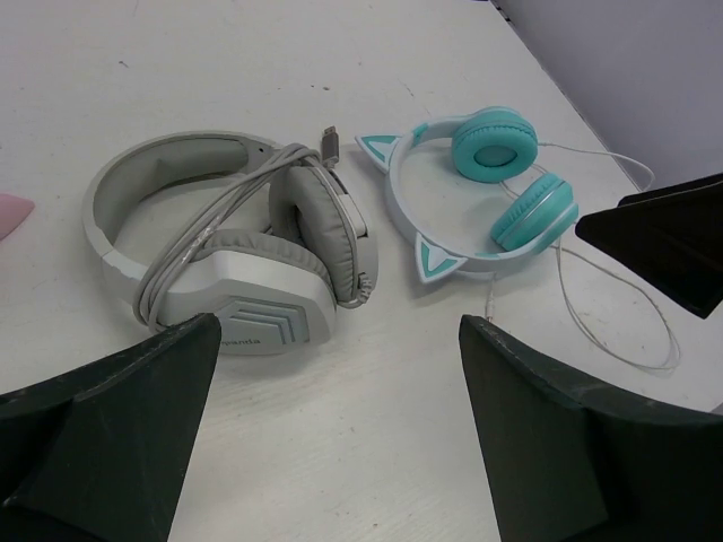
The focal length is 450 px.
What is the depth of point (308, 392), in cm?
33.7
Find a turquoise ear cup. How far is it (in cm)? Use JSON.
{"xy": [495, 143], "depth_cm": 45.7}
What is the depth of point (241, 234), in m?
0.274
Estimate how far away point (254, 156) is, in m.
0.379
